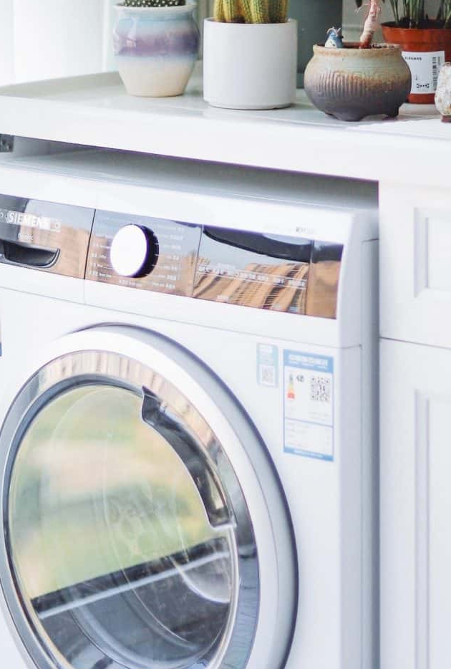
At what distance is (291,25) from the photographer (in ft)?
5.96

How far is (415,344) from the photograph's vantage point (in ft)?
5.21

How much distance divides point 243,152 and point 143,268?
7.3 inches

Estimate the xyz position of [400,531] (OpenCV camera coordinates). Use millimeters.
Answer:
(189, 211, 1641)

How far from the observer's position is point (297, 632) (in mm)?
1671

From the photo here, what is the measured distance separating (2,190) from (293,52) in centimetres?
41

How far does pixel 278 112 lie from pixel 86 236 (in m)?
0.28

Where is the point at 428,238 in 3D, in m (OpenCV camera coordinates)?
(0.21, -0.10, 1.56)

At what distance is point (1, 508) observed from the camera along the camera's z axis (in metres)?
1.89

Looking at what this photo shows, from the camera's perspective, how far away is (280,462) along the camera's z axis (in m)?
1.64

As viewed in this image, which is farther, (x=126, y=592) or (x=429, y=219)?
(x=126, y=592)

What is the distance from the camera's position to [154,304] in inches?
67.3

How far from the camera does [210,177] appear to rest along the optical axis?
181 cm

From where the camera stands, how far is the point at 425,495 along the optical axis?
1619 millimetres

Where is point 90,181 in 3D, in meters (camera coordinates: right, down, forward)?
(-0.16, -0.19, 1.78)

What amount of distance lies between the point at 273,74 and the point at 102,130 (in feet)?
0.74

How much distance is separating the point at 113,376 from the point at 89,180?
0.24 metres

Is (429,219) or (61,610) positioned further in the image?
(61,610)

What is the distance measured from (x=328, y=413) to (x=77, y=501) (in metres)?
0.42

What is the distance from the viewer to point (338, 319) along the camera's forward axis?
1.57 metres
